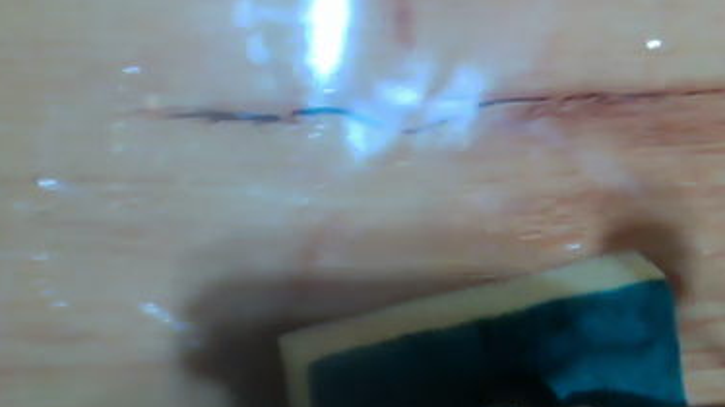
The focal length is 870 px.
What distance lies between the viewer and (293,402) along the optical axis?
207 mm

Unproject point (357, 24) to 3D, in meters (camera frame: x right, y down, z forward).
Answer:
(-0.001, -0.048, 0.233)

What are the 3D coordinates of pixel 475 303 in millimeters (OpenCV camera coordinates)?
(28, 24, 214)

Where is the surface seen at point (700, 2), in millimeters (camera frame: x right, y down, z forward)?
(93, -55, 241)

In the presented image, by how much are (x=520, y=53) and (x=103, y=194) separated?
0.385 feet

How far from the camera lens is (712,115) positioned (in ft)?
0.799

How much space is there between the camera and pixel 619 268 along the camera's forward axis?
21.7cm

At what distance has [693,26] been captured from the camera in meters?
0.242

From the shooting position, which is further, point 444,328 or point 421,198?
point 421,198

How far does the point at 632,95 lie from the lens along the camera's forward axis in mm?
241

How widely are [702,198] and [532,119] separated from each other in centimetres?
5.3

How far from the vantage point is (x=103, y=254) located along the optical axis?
0.230 meters

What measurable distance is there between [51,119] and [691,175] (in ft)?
0.568

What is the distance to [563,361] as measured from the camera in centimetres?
20.1

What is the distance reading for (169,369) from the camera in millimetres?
233

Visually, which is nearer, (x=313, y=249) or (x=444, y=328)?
(x=444, y=328)

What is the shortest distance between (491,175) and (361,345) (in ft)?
0.214

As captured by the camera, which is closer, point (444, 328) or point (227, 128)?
point (444, 328)

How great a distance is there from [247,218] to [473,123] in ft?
0.218

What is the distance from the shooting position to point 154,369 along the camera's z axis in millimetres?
233
